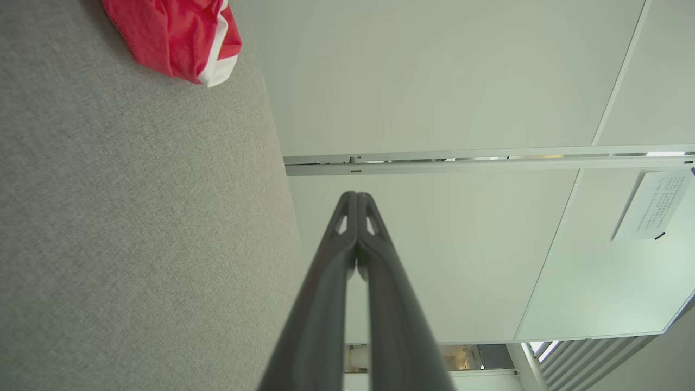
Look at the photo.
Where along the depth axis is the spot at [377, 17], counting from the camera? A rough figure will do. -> approx. 26 in
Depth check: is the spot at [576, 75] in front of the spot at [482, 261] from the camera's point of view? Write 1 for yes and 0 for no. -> 1
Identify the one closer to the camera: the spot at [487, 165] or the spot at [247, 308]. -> the spot at [247, 308]
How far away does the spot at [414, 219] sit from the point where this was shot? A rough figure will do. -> approx. 38 in
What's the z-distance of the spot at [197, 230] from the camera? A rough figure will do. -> approx. 9 in
